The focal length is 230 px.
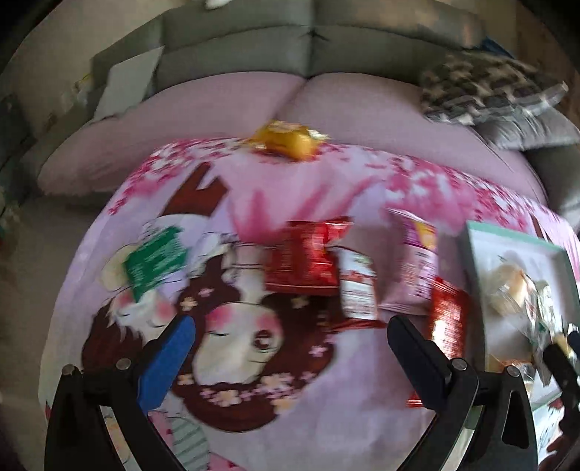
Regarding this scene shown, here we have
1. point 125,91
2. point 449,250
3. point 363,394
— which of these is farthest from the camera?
point 125,91

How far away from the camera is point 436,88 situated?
371 millimetres

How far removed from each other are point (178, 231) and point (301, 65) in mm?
841

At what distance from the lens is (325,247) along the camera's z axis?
187 millimetres

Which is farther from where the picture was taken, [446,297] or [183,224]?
[183,224]

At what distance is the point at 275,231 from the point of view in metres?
0.246

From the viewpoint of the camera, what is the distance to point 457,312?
16.3 centimetres

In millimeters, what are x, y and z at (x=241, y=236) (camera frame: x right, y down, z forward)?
(-53, 1, 242)

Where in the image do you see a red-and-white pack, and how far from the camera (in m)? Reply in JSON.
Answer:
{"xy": [359, 288], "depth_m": 0.177}

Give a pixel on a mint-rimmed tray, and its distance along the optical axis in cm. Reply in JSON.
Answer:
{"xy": [476, 236], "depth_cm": 19.3}

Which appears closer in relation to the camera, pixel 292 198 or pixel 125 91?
pixel 292 198

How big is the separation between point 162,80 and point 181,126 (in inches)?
26.52

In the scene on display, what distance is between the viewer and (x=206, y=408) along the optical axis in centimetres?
14.4

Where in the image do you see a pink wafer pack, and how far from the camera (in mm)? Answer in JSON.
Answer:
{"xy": [417, 269], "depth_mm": 179}

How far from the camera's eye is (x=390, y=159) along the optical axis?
1.048 ft

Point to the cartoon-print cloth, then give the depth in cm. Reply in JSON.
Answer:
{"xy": [253, 195], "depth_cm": 27.6}

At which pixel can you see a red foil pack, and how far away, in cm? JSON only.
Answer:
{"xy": [308, 255], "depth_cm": 18.2}

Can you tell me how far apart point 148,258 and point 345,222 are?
0.198 metres

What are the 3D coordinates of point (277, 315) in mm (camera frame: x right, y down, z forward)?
(-12, 72, 196)

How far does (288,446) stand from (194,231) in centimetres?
23.8

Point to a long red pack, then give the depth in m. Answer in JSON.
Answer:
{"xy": [448, 321], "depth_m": 0.158}

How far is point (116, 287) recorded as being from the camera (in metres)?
0.205

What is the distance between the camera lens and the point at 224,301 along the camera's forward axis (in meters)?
0.205
